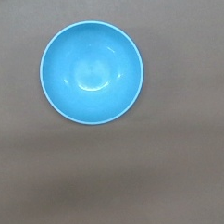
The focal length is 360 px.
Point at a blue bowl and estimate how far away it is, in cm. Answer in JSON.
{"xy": [92, 72], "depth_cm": 50.4}
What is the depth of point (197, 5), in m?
0.506
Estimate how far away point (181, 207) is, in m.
0.576
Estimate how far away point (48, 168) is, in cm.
55.2
